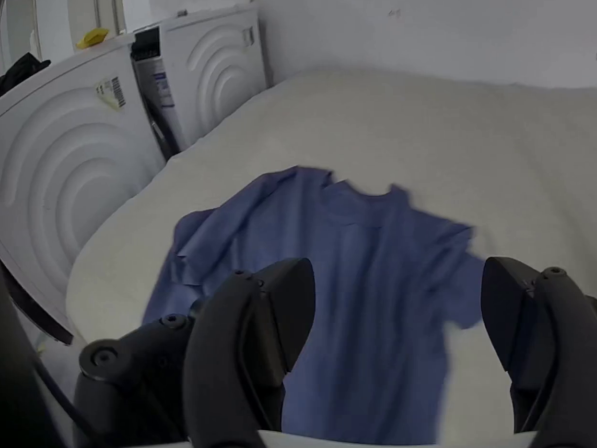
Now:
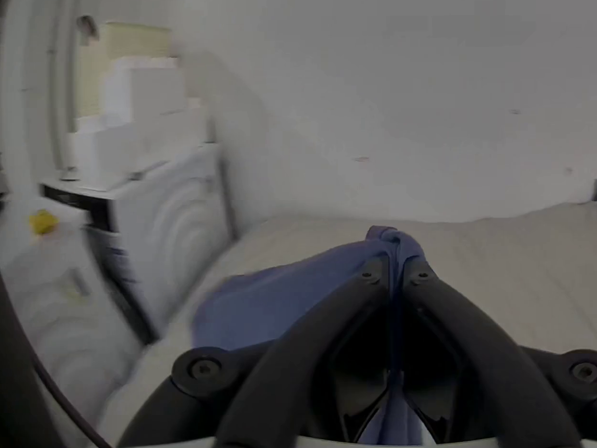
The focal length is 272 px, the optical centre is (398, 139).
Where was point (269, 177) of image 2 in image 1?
[306, 32]
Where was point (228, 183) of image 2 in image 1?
[266, 42]
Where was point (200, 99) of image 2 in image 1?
out of view
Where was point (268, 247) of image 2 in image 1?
[300, 85]
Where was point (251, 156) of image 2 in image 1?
[290, 14]
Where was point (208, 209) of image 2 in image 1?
[247, 57]
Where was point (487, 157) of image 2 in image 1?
[516, 21]
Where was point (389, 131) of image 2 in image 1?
out of view
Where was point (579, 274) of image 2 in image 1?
out of view
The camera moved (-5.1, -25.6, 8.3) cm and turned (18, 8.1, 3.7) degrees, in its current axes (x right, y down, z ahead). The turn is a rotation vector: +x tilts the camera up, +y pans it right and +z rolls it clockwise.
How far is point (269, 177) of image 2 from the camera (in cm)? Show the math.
In image 1: (306, 32)
Lens distortion: too large to triangulate
Depth by eye: about 108.8 cm
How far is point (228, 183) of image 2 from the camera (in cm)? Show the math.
In image 1: (266, 42)
Lens distortion: too large to triangulate
Depth by eye: about 108.4 cm
